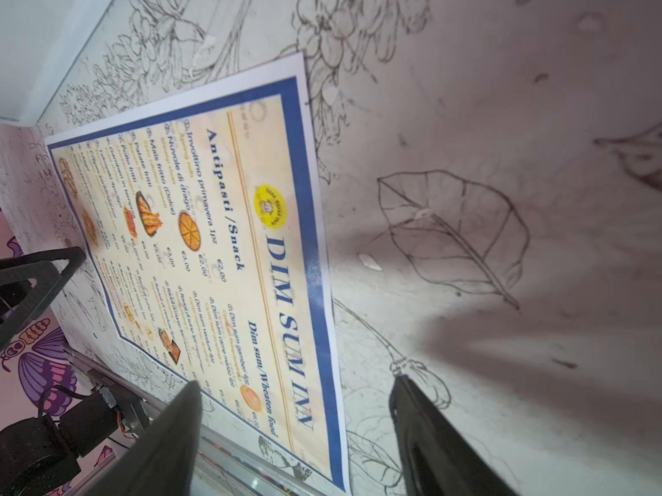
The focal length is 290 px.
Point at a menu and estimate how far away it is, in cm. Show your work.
Position in the image: (189, 176)
Edge pixels: (172, 96), (294, 455)
Apparent span = sqrt((294 - 172)^2 + (455 - 96)^2) = 379 px
Physical span ≈ 21.1 cm
Distance = focal length * physical span / apparent span = 290 * 21.1 / 379 = 16.1 cm
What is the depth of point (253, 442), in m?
0.218
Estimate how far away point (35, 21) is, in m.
0.155
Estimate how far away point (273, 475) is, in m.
0.216
